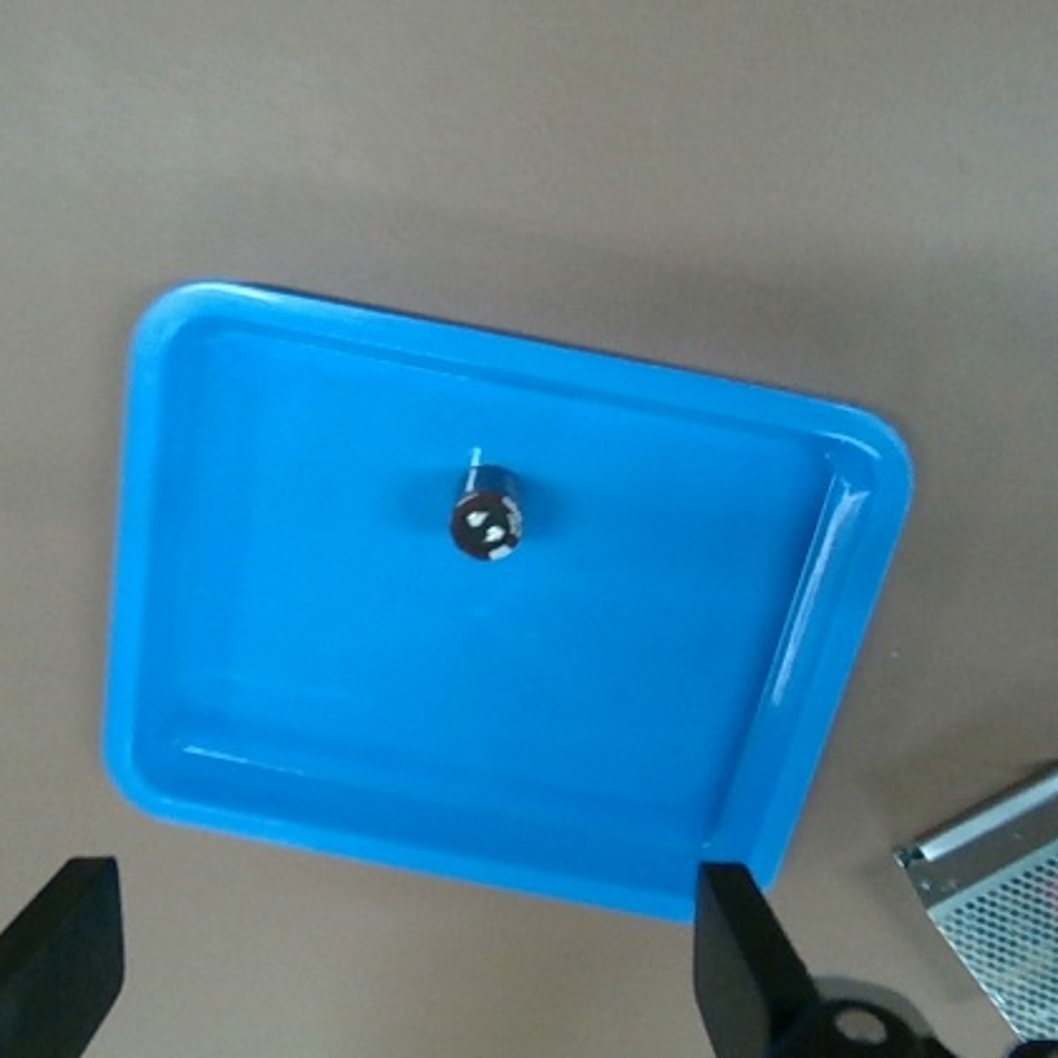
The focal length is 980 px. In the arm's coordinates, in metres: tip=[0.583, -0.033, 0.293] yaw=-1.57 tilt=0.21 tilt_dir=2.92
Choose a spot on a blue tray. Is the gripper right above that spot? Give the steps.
Blue tray: pixel (588, 714)
Where the gripper would land: (471, 523)
Gap right in the image: about 0.054 m
Gap up in the image: about -0.112 m
Image right, in the arm's axes = (cos(yaw), sin(yaw)) = (cos(-1.57), sin(-1.57)) = (0.001, -1.000)
Image up, in the arm's axes = (-sin(yaw), cos(yaw)) = (1.000, 0.001)
Move = gap right * image right + gap up * image up = 0.054 * (0.001, -1.000) + (-0.112) * (1.000, 0.001) = (-0.112, -0.054) m
New position = tip + move = (0.583, -0.033) + (-0.112, -0.054) = (0.471, -0.087) m
Length of the move = sqrt((-0.112)^2 + (-0.054)^2) = 0.124 m
Lined up (within 0.02 m)? 0.124 >= 0.02, so no
